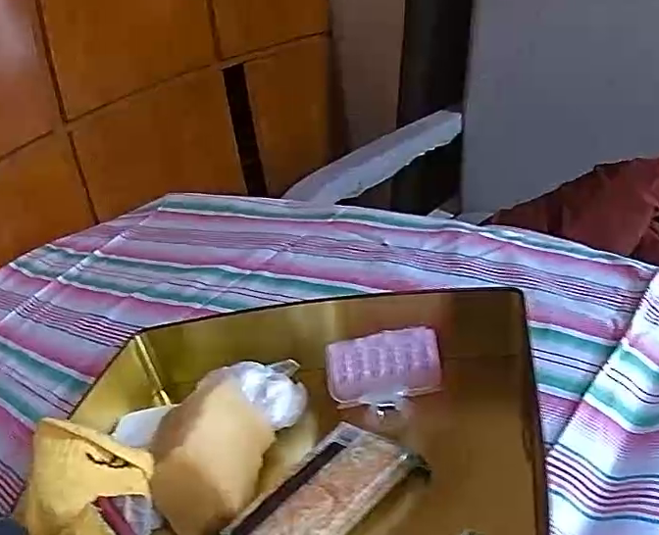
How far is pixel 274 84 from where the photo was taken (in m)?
1.388

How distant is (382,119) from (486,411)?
1306mm

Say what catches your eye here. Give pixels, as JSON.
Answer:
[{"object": "clear packet", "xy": [327, 505]}, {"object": "gold tin box", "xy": [533, 460]}]

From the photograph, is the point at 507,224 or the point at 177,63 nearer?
the point at 507,224

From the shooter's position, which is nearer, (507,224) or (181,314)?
(181,314)

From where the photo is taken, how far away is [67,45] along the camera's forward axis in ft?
3.200

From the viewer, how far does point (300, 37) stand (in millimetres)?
1437

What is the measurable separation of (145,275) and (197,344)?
0.903ft

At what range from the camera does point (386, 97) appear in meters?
1.515

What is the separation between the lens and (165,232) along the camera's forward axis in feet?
2.567

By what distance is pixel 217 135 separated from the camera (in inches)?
50.89

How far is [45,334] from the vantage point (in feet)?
2.026

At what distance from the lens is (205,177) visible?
50.74 inches

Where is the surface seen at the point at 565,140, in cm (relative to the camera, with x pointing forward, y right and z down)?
(97.1, 38.1, -23.5)

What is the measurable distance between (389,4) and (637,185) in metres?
1.033

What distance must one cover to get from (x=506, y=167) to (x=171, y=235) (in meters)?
0.604

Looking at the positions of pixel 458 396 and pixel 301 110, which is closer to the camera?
pixel 458 396

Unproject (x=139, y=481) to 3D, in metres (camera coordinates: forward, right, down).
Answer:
(0.254, -0.090, 0.089)
